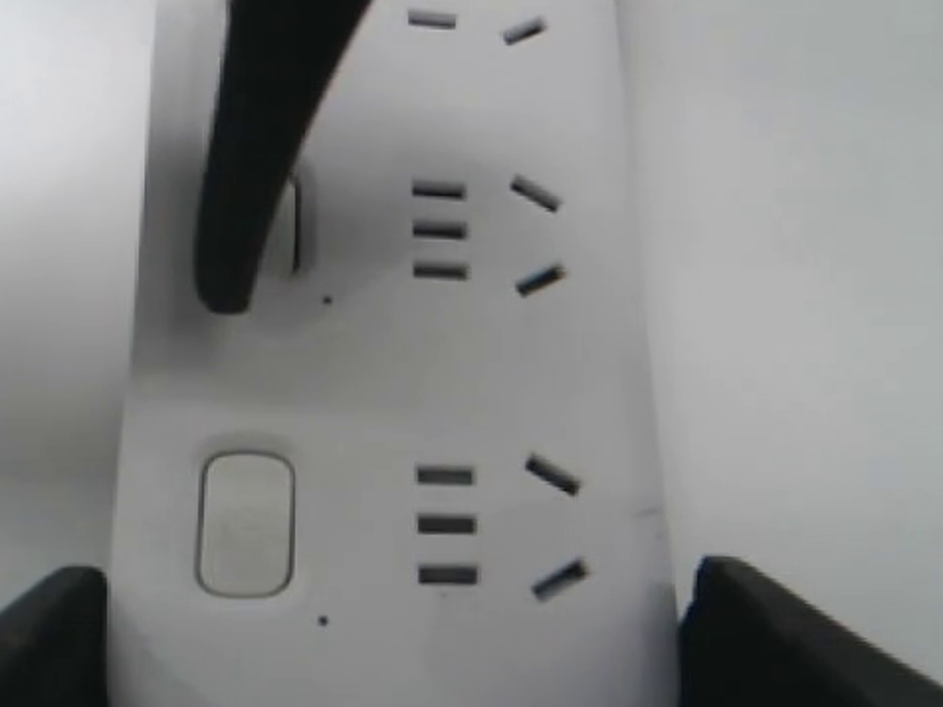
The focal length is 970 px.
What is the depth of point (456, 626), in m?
0.117
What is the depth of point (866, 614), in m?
0.158
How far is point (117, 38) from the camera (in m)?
0.172
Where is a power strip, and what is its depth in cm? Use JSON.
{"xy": [434, 393], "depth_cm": 12.7}
